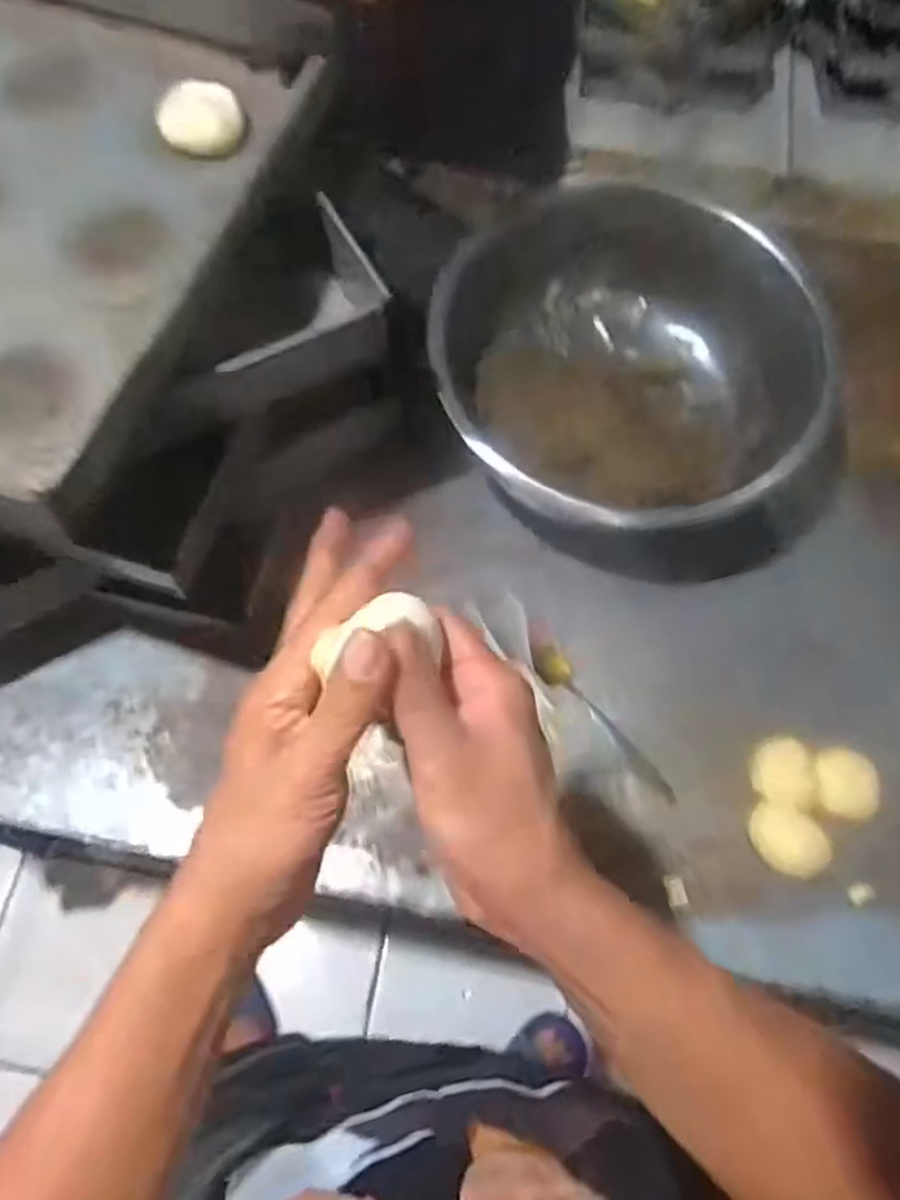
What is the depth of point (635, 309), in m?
0.725
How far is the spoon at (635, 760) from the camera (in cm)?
74.2
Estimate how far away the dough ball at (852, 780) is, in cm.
71.6
